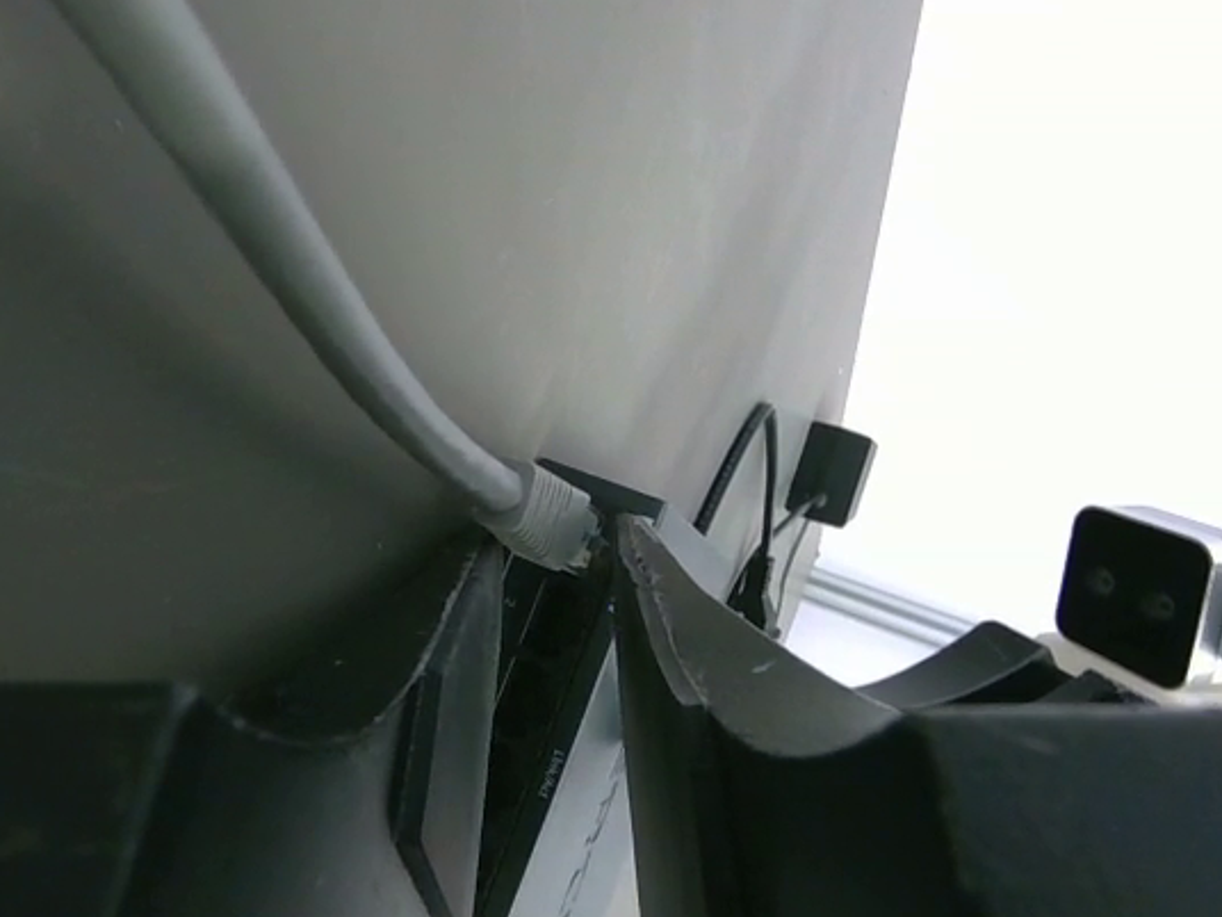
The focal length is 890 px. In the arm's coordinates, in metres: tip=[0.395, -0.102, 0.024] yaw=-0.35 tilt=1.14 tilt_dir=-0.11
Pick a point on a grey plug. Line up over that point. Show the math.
Grey plug: pixel (548, 514)
Spot straight below the gripper: (550, 535)
Error right in the picture ≈ -0.004 m
Error up in the picture ≈ 0.009 m
Picture right, in the arm's axes = (cos(yaw), sin(yaw)) = (cos(-0.35), sin(-0.35)) = (0.939, -0.343)
Picture up, in the arm's axes = (-sin(yaw), cos(yaw)) = (0.343, 0.939)
Move = error right · picture right + error up · picture up = -0.004 · (0.939, -0.343) + 0.009 · (0.343, 0.939) = (-0.001, 0.010) m
Target = tip + move = (0.395, -0.102) + (-0.001, 0.010) = (0.394, -0.092) m
Distance to move = √((-0.001)² + 0.010²) = 0.010 m
Lined up before the move (within 0.02 m)? 0.010 < 0.02, so yes
